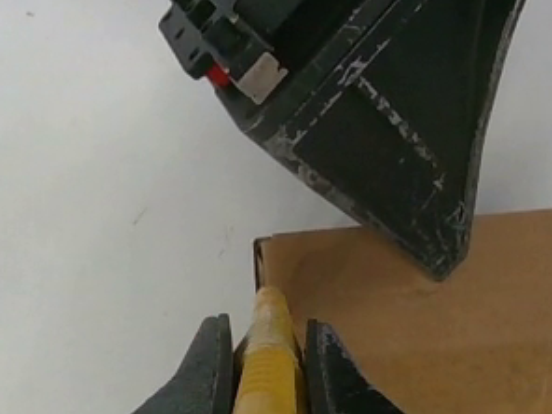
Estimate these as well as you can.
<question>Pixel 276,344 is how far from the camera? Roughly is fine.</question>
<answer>Maybe 13 cm.</answer>
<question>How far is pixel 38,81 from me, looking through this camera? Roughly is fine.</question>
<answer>Estimated at 34 cm.</answer>
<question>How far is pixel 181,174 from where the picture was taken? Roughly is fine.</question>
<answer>Close to 33 cm.</answer>
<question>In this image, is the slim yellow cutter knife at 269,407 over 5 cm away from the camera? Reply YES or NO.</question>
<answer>YES</answer>
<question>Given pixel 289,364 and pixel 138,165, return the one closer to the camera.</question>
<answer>Pixel 289,364 is closer to the camera.</answer>
